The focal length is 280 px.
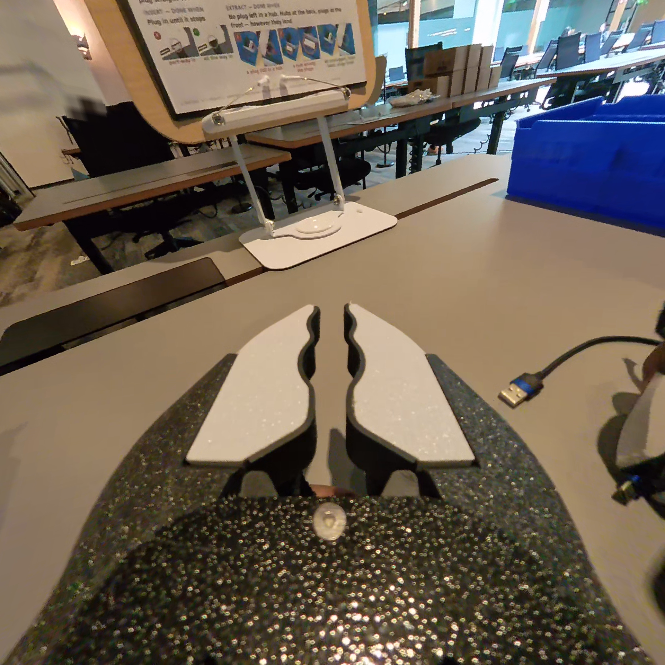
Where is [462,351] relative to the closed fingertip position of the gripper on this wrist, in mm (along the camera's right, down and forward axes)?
(108, 25, 88)

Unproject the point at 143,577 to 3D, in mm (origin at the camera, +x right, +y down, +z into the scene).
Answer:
(-29, 38, 43)

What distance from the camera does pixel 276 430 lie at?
7.0cm

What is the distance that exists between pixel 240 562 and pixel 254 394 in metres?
0.041

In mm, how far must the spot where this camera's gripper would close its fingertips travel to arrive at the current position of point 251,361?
61

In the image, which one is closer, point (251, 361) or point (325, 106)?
point (251, 361)

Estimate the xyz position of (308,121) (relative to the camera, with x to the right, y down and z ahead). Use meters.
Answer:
(-0.173, -1.494, 1.975)

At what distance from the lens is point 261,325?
289mm

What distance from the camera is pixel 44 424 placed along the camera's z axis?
22.7 cm

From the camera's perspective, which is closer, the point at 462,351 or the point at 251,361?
the point at 251,361

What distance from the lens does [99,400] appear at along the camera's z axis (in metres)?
0.239

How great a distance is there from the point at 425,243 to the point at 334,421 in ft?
0.932

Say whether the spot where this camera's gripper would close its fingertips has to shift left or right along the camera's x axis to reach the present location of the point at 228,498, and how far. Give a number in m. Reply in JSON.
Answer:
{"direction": "left", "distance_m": 0.020}

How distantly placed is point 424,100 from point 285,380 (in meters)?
2.628

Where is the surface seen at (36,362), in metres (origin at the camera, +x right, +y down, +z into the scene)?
(-0.324, 0.032, 0.305)

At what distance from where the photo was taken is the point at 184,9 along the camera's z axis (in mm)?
301

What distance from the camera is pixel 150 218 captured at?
1.578 m

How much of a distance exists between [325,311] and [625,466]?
237mm

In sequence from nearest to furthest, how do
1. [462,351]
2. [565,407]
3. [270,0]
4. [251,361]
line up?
[251,361] < [565,407] < [462,351] < [270,0]

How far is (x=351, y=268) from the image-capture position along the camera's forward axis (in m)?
0.352

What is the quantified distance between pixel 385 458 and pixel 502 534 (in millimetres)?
26

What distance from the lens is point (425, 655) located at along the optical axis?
3.7 centimetres

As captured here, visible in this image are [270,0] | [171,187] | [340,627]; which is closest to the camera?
[340,627]

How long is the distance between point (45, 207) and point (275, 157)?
1053 mm

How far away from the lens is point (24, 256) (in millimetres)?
2927

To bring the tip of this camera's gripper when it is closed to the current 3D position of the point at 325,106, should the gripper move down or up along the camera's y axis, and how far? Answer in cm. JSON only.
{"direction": "up", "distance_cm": 31.0}

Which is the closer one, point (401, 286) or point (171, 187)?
point (401, 286)
